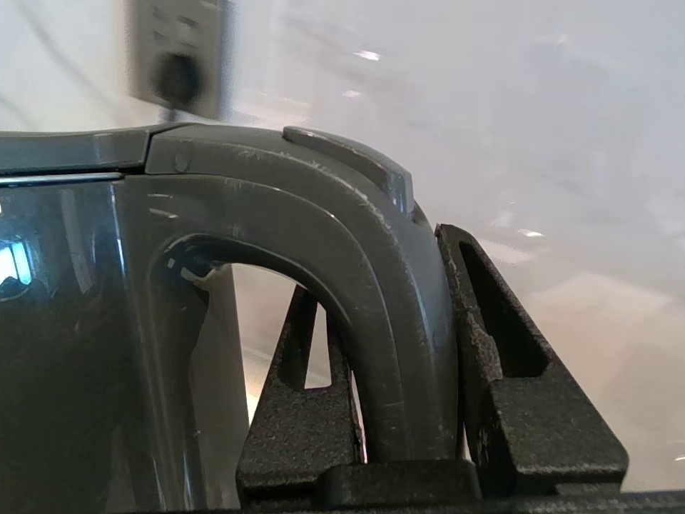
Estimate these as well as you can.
Say the depth of the point at (122, 23). Answer in centimetres.
Answer:
About 37.5 cm
Judge whether the point at (78, 310) lies more than 4 cm away from the camera. Reply YES or NO.
Answer:
YES
From the camera, how far is the point at (396, 303)? Answer in centimetres.
Answer:
About 8.4 cm
Say the depth of the point at (122, 120). Answer in centimetres.
Answer:
About 40.9 cm
camera to the point at (536, 450) distance pls
Answer in centimetres.
Answer:
About 6.4 cm
What distance is the point at (334, 81) from the camera at? Answer in centimetres.
Answer:
About 32.4 cm
Determine whether the point at (453, 26) is positioned at a distance of less than 20 cm from the camera. Reply YES or NO.
Answer:
NO
I want to know how far the point at (396, 303) is from the point at (122, 120). Answer in centimetres.
Answer:
About 40.5 cm
